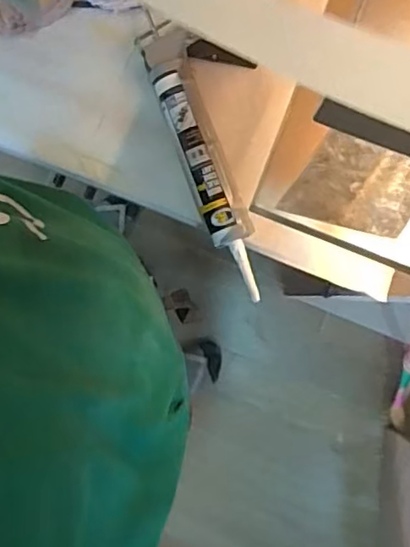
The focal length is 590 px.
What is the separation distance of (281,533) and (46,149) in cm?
112.3

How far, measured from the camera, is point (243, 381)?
1539 millimetres

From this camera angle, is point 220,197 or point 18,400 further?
point 220,197

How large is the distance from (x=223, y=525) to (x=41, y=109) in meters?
1.108

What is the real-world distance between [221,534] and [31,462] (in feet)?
4.231

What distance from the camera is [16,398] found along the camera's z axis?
30.5cm

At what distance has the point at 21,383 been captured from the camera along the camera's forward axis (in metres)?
0.316

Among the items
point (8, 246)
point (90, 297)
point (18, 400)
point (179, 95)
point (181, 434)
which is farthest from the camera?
point (179, 95)

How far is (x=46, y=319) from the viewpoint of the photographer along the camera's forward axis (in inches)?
14.78

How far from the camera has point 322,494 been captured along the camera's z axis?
150.3cm

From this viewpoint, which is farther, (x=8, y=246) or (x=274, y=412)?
(x=274, y=412)

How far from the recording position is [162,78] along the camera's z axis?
681mm

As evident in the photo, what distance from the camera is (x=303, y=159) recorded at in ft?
1.623

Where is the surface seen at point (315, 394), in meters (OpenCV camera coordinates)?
(0.268, 0.281, 1.541)

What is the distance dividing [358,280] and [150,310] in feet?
0.958

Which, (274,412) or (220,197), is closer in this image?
(220,197)

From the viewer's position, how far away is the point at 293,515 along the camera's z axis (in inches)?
58.92

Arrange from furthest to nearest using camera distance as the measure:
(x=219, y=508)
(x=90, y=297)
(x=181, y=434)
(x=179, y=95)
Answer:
(x=219, y=508) → (x=179, y=95) → (x=181, y=434) → (x=90, y=297)

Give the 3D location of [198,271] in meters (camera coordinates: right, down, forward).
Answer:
(-0.018, -0.012, 1.510)

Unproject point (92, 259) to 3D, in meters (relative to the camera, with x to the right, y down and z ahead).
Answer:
(-0.089, -0.013, 0.475)

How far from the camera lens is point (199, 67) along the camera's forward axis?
726mm

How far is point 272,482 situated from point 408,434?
336mm

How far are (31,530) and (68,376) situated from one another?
0.333ft
